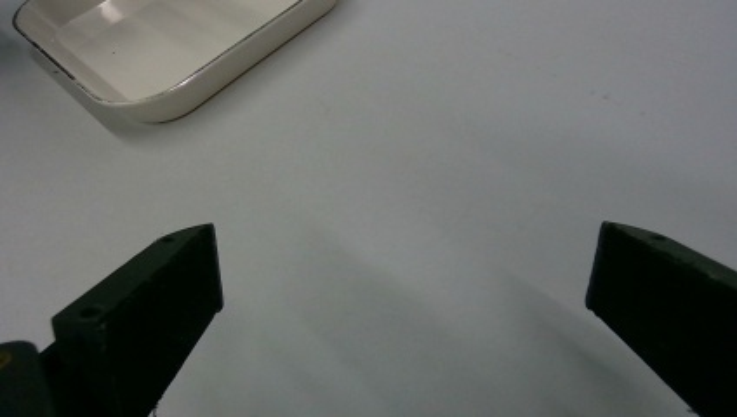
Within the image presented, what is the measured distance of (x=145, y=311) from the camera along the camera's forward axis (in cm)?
6.4

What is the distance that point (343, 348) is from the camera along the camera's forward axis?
0.112 metres

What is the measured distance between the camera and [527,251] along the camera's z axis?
0.122 meters

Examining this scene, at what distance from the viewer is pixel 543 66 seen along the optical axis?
0.168 m

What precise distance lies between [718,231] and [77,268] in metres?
0.218

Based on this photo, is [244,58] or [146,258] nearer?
[146,258]

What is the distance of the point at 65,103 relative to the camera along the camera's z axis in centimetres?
19.2

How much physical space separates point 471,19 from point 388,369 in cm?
17.2

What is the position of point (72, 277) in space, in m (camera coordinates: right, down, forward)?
(-0.107, 0.025, 0.136)

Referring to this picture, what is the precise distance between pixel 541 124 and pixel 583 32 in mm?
66

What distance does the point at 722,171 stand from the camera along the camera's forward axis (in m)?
0.130

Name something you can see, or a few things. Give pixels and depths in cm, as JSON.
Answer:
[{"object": "tray", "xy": [157, 52], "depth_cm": 20.3}]

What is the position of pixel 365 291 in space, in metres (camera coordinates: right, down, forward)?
(-0.001, 0.026, 0.121)

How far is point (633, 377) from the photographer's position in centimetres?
9.9

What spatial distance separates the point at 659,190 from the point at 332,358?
122 millimetres

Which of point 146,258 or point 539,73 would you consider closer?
point 146,258

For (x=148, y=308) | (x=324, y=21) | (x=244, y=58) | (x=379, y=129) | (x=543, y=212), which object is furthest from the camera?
(x=324, y=21)

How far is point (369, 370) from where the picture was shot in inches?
4.23
